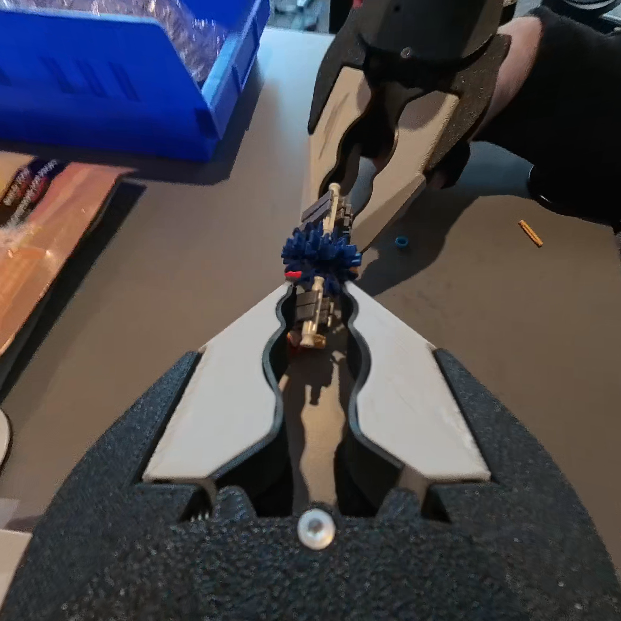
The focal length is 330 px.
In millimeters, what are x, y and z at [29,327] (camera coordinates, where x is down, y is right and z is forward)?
(11, -173, 208)

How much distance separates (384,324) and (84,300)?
0.218m

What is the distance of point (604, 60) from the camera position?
20.5 centimetres

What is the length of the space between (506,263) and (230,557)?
26.2 centimetres

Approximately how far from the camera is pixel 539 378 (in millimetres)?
201

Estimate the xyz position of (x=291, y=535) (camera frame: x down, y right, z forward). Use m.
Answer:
(0.035, -0.003, 0.049)

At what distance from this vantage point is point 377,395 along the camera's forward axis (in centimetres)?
7.8

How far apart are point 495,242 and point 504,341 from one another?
8.4cm

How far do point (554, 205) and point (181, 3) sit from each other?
0.380 m

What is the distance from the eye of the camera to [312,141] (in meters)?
0.192

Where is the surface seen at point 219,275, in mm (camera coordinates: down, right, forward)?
(-24, -65, 238)

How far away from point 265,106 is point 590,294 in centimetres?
32.4

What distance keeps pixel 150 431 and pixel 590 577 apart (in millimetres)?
82

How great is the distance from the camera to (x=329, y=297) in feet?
0.486

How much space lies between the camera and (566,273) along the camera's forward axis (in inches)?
9.33

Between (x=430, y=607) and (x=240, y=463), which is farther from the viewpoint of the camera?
(x=240, y=463)

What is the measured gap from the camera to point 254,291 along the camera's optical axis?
0.233 meters

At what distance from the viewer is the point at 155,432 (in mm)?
71

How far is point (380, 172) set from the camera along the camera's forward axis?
179mm
